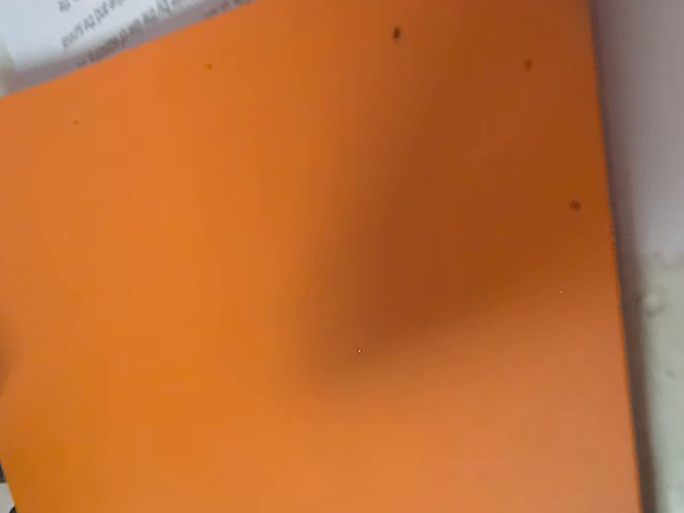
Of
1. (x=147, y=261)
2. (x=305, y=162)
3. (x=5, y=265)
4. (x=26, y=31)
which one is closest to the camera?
(x=305, y=162)

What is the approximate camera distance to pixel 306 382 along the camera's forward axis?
12.9cm

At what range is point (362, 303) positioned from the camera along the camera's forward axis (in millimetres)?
113

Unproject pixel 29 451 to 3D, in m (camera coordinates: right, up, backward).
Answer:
(-0.105, -0.063, -0.245)

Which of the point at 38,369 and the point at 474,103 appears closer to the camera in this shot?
the point at 474,103

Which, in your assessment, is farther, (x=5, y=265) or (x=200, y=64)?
(x=5, y=265)

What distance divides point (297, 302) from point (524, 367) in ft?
0.15

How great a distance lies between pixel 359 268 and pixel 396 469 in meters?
0.04

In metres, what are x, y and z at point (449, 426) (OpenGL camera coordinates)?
(0.018, -0.026, -0.108)

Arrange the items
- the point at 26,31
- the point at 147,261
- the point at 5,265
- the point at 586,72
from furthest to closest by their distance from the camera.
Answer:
the point at 5,265
the point at 26,31
the point at 147,261
the point at 586,72

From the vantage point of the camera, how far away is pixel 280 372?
134 millimetres

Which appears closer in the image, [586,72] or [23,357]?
[586,72]

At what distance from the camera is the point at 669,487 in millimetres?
84

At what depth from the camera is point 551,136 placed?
3.23 inches

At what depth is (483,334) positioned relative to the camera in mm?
98

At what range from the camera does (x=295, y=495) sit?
142mm

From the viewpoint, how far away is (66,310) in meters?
0.19

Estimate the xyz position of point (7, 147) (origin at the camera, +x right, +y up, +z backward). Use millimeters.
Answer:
(-84, 26, -188)

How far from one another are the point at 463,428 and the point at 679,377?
36 mm

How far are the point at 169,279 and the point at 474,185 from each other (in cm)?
8.1

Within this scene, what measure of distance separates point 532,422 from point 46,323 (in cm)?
15.5

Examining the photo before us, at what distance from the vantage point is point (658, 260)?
7.7 cm
